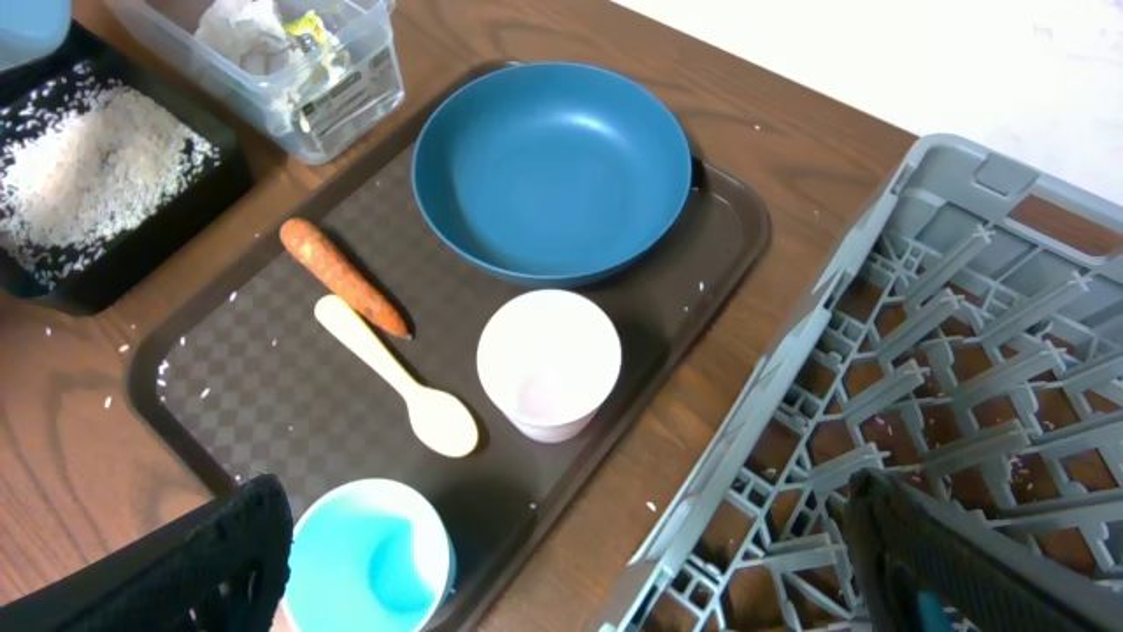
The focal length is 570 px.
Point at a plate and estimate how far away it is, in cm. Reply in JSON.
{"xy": [548, 171], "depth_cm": 46.1}
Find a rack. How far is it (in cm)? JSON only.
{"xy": [948, 353], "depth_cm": 36.8}
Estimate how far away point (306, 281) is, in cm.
42.2
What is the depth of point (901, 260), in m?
0.408
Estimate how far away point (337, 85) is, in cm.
43.1
